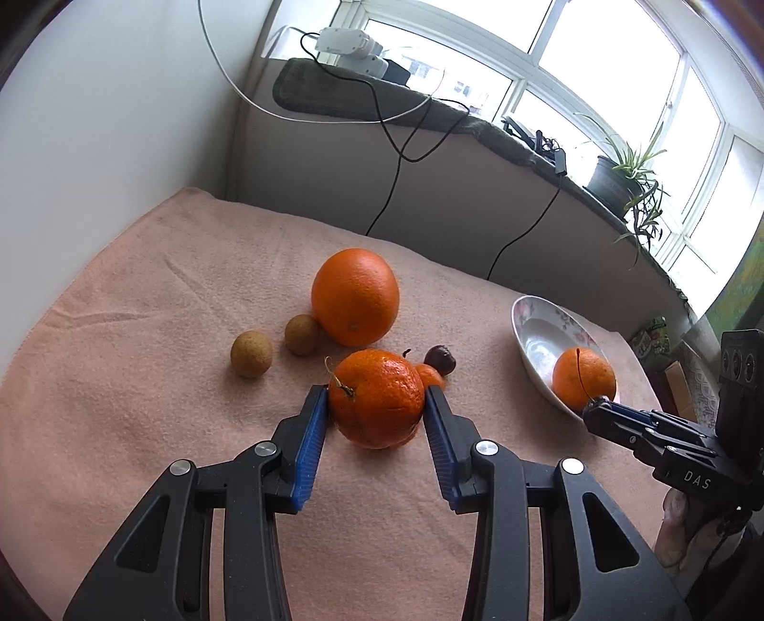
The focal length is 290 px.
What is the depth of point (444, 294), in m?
0.31
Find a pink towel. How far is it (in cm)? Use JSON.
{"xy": [139, 395], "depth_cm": 12.5}
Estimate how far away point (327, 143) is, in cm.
38.2
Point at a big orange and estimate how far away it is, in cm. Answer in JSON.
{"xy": [354, 296], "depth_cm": 18.4}
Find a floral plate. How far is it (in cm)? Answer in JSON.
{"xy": [545, 330], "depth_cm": 31.6}
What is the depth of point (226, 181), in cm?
41.5
